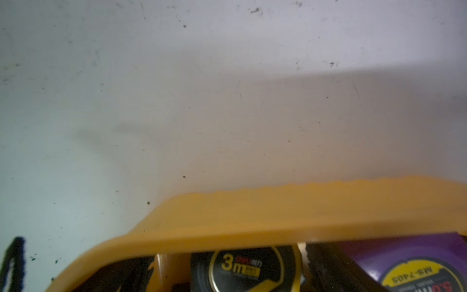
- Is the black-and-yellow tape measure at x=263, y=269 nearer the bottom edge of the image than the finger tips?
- Yes.
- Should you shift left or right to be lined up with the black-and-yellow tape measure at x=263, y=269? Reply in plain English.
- The side of the gripper that the black-and-yellow tape measure is on is the right.
